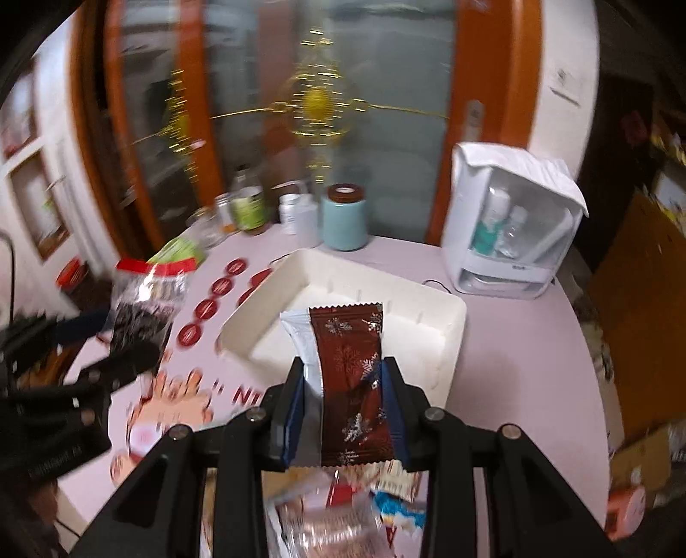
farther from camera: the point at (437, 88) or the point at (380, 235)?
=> Probably the point at (380, 235).
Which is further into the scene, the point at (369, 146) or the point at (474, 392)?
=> The point at (369, 146) sits farther back.
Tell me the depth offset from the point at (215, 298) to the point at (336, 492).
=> -23.1 centimeters, approximately.
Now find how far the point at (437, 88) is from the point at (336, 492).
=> Just about 71.7 centimeters.
